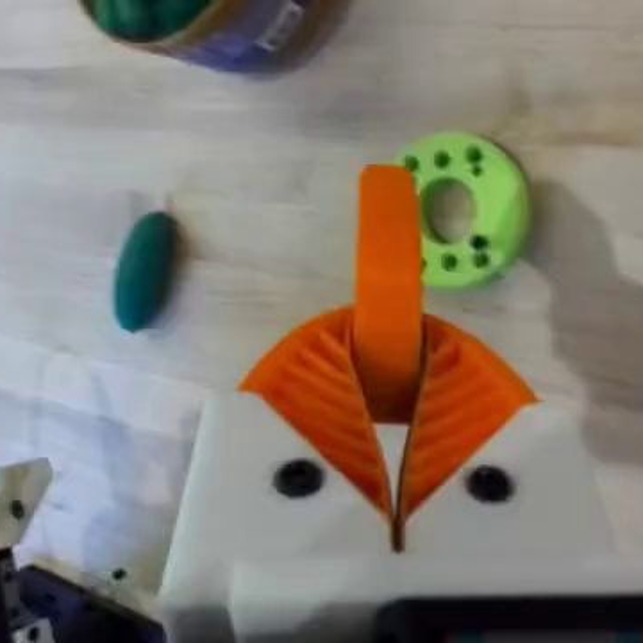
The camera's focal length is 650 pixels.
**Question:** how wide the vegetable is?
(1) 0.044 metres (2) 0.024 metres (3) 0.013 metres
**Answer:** (1) 0.044 metres

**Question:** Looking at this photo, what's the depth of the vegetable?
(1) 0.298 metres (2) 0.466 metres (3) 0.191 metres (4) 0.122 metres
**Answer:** (2) 0.466 metres

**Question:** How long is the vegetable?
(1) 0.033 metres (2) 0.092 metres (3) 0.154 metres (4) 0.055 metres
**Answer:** (2) 0.092 metres

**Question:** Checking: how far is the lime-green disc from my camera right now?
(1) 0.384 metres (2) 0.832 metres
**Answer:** (1) 0.384 metres

